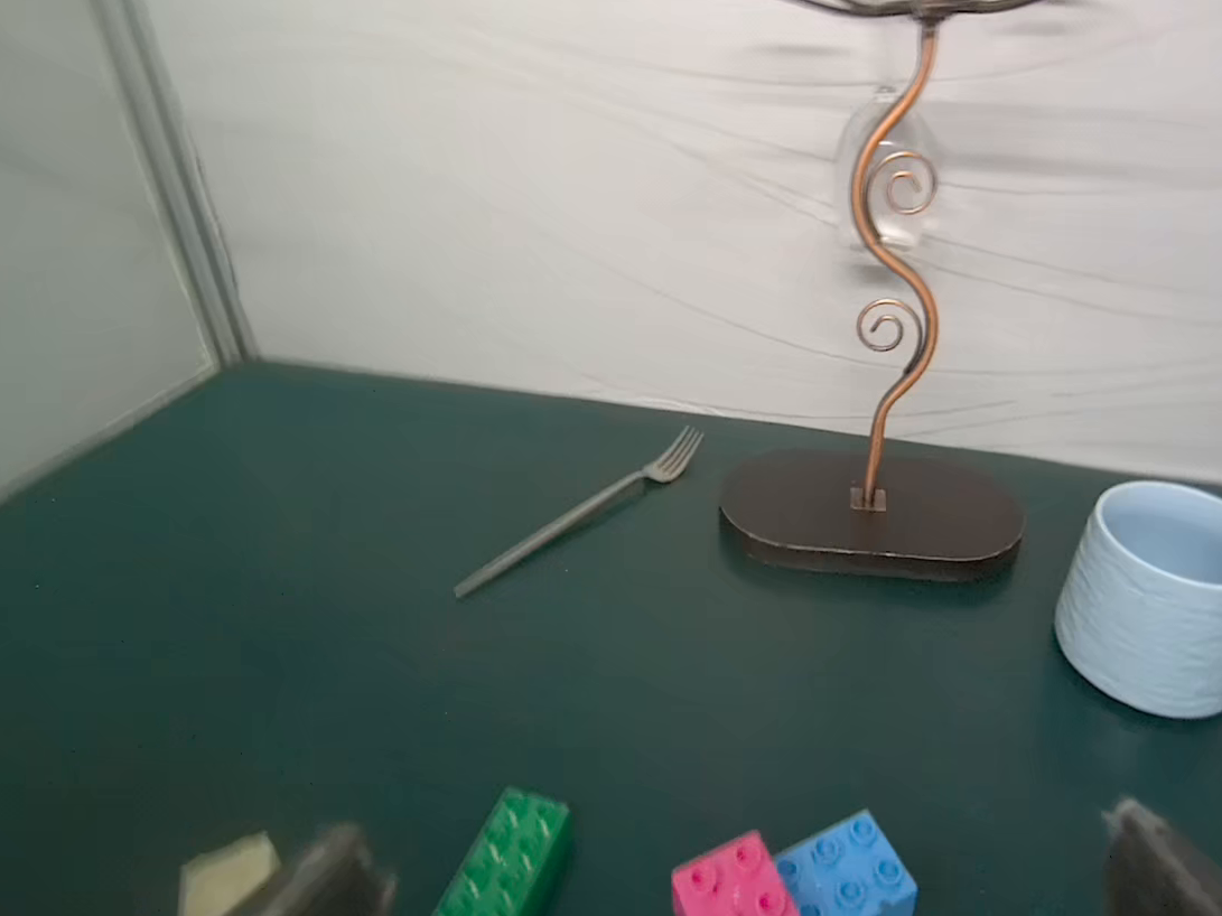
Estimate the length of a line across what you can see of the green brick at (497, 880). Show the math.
Physical size ≈ 3.9 cm
Opposite edges: (463, 863), (545, 904)
Size in pixels = √((545 - 463)² + (904 - 863)²) = 92 px
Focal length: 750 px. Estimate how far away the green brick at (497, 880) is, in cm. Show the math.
Distance = focal length · physical size / size in pixels = 750 · 3.9 / 92 = 31.8 cm
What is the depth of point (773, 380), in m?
0.671
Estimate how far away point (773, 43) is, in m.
0.539
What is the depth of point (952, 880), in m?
0.342
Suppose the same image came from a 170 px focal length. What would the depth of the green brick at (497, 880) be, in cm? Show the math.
Distance = focal length · physical size / size in pixels = 170 · 3.9 / 92 = 7.2 cm
